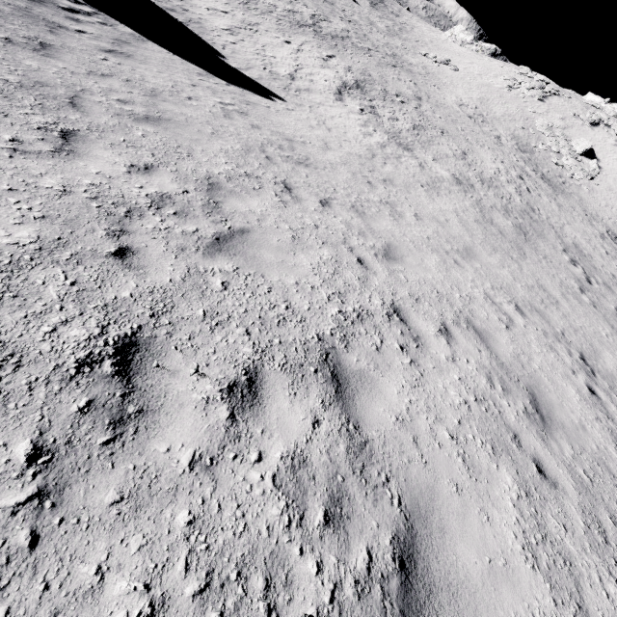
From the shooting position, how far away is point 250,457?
2523 mm

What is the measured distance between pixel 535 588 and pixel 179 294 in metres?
4.49

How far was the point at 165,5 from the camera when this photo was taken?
14461 millimetres

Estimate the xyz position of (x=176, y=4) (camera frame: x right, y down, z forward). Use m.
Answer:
(-6.58, -15.21, 15.42)

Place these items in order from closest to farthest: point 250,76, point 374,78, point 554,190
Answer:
point 250,76, point 374,78, point 554,190

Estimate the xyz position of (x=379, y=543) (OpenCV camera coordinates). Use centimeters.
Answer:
(58, 191, 251)

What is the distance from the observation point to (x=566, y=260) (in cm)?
1409

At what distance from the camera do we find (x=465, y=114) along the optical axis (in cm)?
2928

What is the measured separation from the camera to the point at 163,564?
1.83 meters

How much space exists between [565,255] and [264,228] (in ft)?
52.1

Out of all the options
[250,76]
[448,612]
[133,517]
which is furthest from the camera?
[250,76]

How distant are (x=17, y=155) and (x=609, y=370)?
508 inches

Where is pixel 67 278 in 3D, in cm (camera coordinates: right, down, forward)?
(-223, -28, 285)

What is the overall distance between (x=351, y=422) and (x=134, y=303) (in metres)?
2.50

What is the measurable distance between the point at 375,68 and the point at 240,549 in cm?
3123

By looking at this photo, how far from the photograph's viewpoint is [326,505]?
2527 millimetres

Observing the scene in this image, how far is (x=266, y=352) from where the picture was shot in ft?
11.1

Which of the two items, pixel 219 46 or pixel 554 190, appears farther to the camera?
pixel 554 190

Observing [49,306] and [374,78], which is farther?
[374,78]

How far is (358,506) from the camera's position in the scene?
2641 millimetres

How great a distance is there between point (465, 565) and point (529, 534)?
1122mm

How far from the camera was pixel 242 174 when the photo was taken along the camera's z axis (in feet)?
22.0

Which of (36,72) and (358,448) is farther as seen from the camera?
(36,72)
